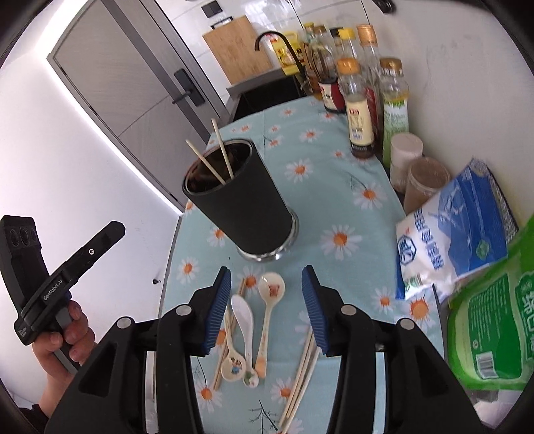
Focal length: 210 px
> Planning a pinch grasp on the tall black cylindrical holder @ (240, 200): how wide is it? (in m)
0.096 m
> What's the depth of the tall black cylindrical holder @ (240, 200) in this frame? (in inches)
9.1 in
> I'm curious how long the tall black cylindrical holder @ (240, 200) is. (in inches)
7.5 in
